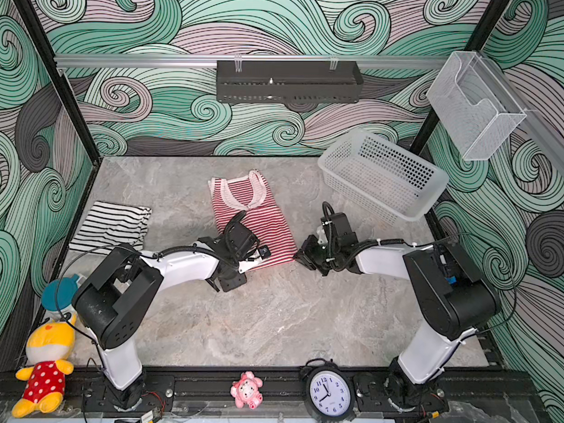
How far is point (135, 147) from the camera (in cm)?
124.9
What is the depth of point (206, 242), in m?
0.679
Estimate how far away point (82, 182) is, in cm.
119.1
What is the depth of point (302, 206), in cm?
109.8
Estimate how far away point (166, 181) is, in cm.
116.9
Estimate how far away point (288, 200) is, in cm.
111.2
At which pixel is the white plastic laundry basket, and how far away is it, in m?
(390, 179), 1.158 m
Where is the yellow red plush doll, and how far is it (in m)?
(56, 333), 0.763 m
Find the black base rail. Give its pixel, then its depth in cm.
(162, 390), 74.8 cm
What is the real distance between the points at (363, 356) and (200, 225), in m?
0.566
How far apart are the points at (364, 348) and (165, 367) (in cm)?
48.5
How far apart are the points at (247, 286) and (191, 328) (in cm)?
18.3
